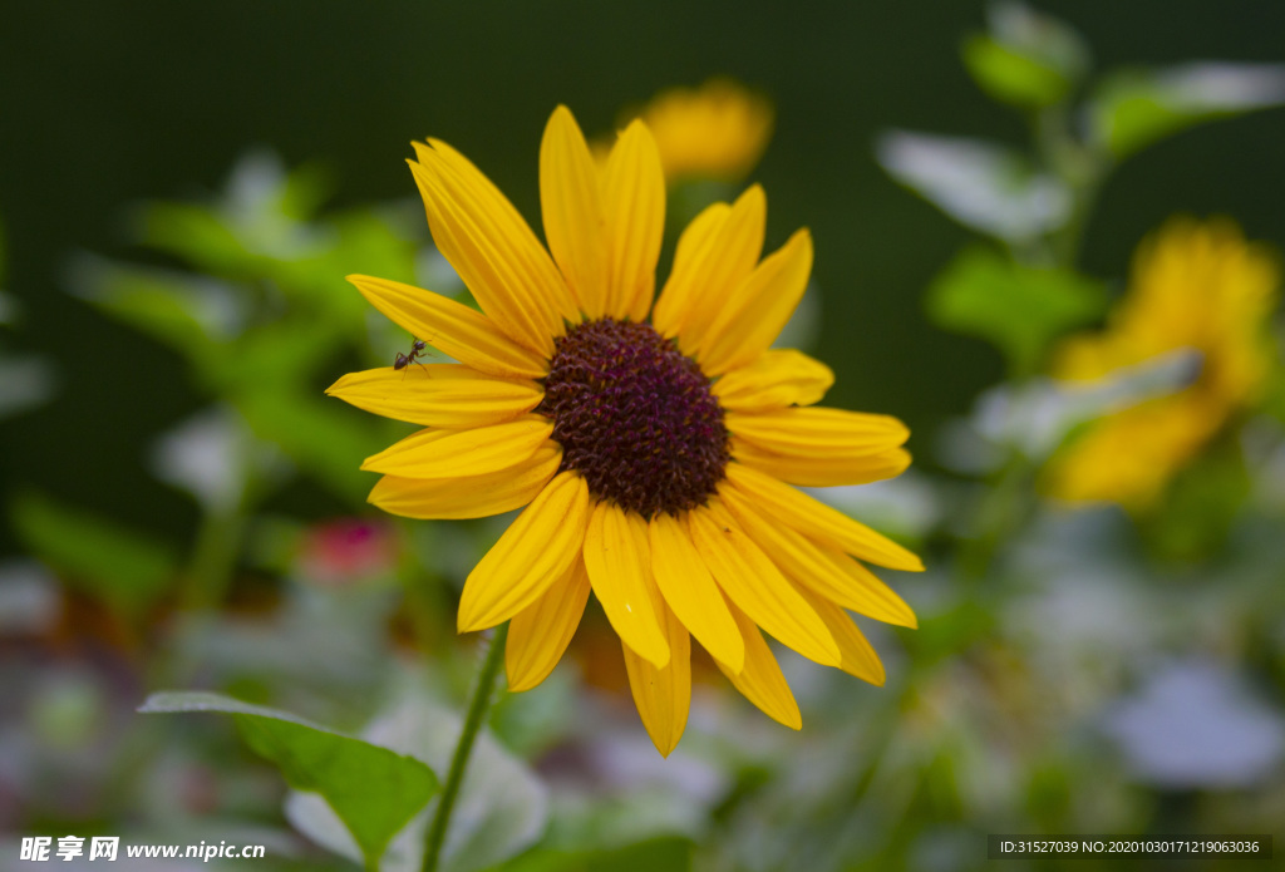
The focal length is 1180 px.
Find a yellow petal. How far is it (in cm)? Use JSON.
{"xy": [439, 394], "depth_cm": 12.5}
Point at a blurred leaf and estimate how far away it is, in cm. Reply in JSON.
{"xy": [1073, 400], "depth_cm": 22.9}
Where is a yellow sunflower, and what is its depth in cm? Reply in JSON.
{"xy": [631, 430], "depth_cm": 14.2}
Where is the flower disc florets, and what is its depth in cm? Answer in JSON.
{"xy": [636, 417], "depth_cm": 14.3}
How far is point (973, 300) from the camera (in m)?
0.224
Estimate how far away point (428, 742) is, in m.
0.158
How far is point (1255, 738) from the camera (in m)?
0.245
